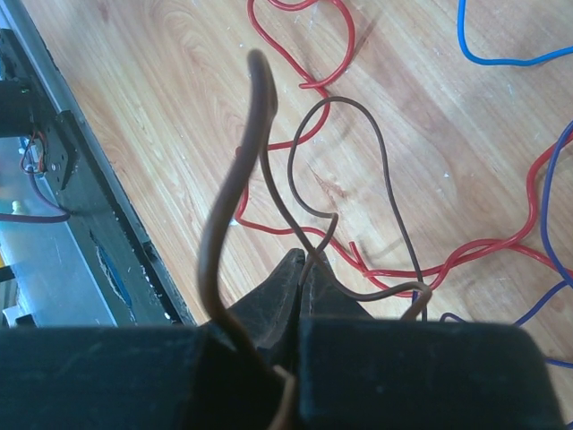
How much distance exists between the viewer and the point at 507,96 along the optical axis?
0.443ft

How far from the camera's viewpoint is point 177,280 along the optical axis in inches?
13.61

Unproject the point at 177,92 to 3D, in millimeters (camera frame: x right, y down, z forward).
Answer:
(-77, -87, 280)

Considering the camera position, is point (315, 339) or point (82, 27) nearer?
point (315, 339)

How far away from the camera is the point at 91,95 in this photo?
380mm

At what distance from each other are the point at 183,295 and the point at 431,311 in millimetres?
229

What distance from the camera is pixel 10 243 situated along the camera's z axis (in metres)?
0.753

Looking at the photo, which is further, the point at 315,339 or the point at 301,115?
the point at 301,115

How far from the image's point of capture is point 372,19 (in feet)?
0.543

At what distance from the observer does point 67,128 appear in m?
0.437

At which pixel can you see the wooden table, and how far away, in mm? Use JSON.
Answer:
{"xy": [166, 90], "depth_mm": 290}

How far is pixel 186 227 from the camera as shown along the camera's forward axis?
0.314 m

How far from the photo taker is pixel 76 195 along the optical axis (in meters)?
0.456

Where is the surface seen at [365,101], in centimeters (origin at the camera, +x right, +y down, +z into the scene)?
(3.7, -5.3, 17.7)

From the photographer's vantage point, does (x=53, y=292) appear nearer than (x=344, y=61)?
No

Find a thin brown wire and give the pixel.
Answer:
(371, 117)

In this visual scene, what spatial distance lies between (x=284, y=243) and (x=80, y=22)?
29.4 cm

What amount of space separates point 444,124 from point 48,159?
0.474m

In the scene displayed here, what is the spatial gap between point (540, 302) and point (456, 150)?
66mm
